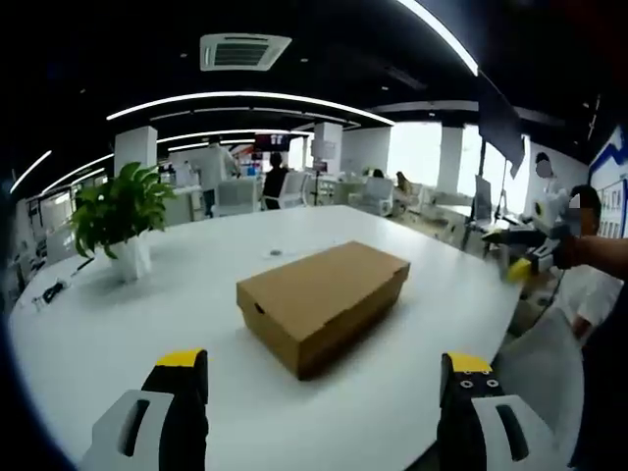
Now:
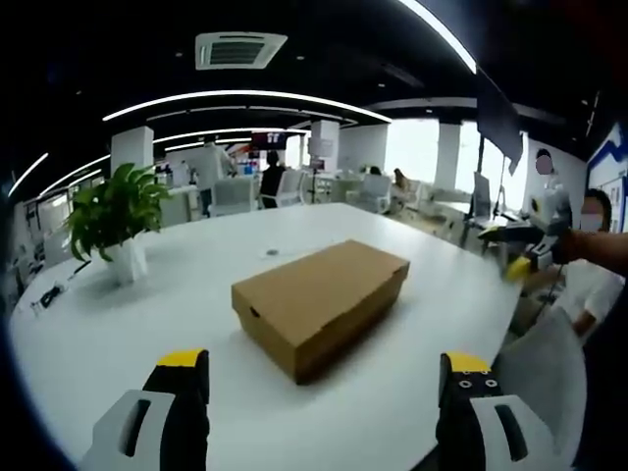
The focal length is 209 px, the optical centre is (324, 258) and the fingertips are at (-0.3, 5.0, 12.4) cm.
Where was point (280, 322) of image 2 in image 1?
[283, 318]
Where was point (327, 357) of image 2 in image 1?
[329, 353]
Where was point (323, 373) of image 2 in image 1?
[325, 369]
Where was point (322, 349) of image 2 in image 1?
[324, 345]
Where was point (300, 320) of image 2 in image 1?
[303, 317]
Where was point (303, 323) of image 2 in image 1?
[306, 320]
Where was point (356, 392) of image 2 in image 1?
[358, 387]
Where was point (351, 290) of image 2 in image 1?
[353, 289]
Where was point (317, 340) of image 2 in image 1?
[320, 337]
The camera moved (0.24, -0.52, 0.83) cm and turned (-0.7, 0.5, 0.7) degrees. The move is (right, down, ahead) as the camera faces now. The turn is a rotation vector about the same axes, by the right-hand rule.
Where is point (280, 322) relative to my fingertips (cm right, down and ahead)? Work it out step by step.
In image 1: (283, 318)
Lens distortion: small
With the camera's turn undone = (283, 318) rotated by (0.7, -0.5, -0.7) degrees = (282, 316)
Shift in y = 316 - 322 = -6 px, too small to triangulate
Depth ≈ 23.3 cm
Right of the camera ≈ -5.3 cm
Down from the camera ≈ 7.4 cm
From the fingertips = (right, down, depth) - fingertips = (-5.3, 7.4, 23.3) - (-0.3, 5.0, 12.4) = (-5.0, 2.4, 10.9) cm
Would the fingertips close on that exact spot? no
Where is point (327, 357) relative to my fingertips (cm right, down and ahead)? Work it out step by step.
In image 1: (329, 353)
Lens distortion: small
With the camera's turn undone = (329, 353) rotated by (0.7, -0.5, -0.7) degrees = (328, 350)
Shift in y = 350 - 357 = -7 px, too small to triangulate
Depth ≈ 27.7 cm
Right of the camera ≈ 0.3 cm
Down from the camera ≈ 14.2 cm
From the fingertips = (right, down, depth) - fingertips = (0.3, 14.2, 27.7) - (-0.3, 5.0, 12.4) = (0.6, 9.2, 15.3) cm
Would the fingertips close on that exact spot? no
